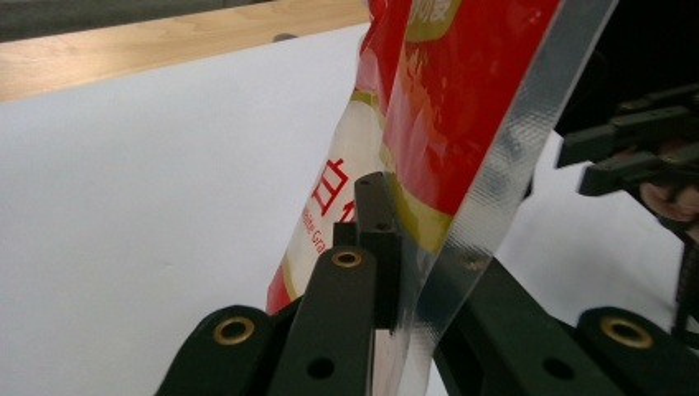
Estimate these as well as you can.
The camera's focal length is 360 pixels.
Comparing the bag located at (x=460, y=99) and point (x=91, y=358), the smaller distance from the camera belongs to the bag located at (x=460, y=99).
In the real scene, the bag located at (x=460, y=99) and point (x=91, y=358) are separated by 22.0 centimeters, point to point.
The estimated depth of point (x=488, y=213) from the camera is 6.1 centimeters.
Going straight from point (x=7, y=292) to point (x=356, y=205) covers 20.9 centimeters.
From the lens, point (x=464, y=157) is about 6.4 centimeters away.
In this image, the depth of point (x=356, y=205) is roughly 9.5 centimeters.
